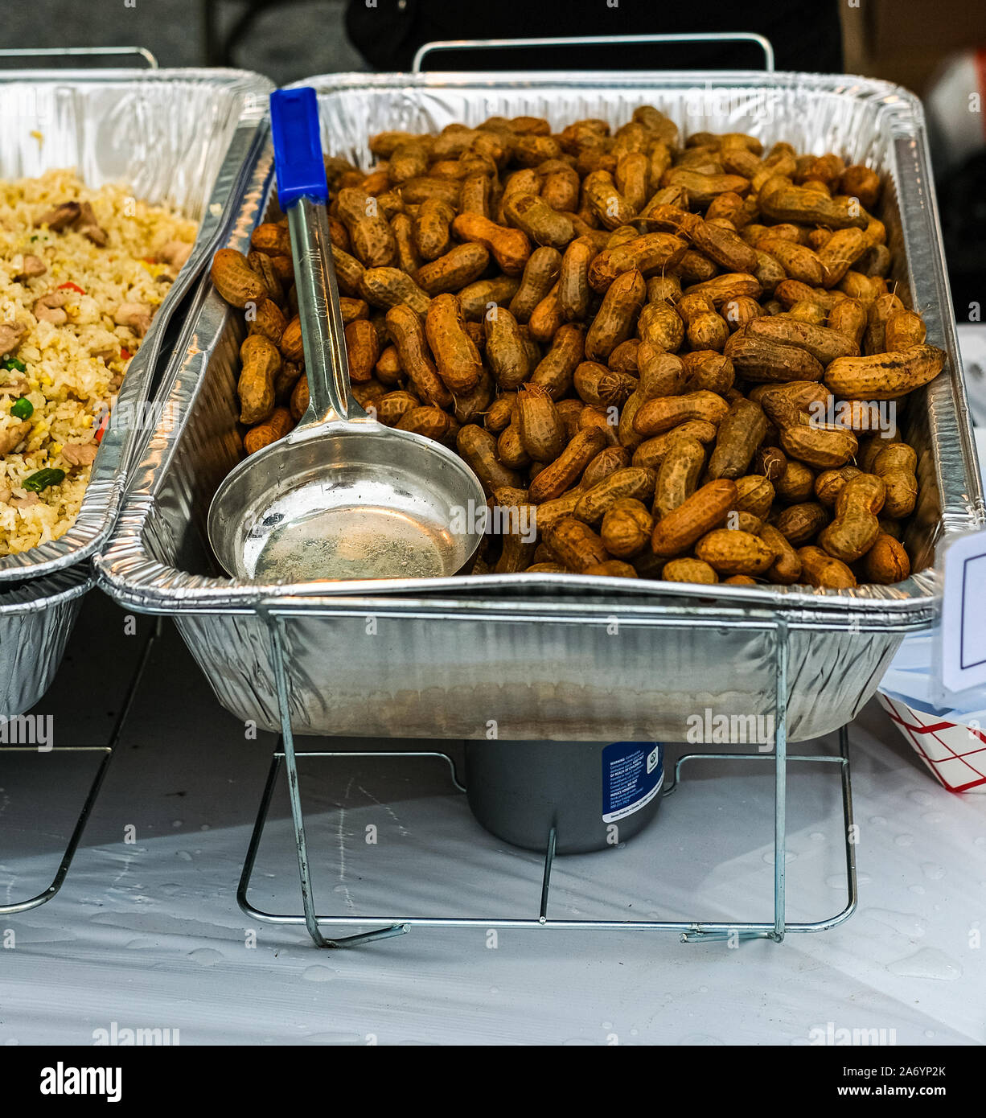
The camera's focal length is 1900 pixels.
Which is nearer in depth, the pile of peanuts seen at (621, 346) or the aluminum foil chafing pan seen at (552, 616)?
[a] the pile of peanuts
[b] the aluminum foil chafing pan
[b] the aluminum foil chafing pan

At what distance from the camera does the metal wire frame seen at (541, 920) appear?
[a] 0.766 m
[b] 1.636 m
[a] 0.766 m

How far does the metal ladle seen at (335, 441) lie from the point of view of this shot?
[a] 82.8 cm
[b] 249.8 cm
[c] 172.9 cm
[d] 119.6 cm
[a] 82.8 cm

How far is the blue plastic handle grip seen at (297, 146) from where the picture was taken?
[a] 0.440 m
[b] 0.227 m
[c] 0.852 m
[c] 0.852 m

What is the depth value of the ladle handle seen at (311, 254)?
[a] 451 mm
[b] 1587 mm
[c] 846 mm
[c] 846 mm

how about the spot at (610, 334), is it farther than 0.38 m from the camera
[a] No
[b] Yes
[b] Yes

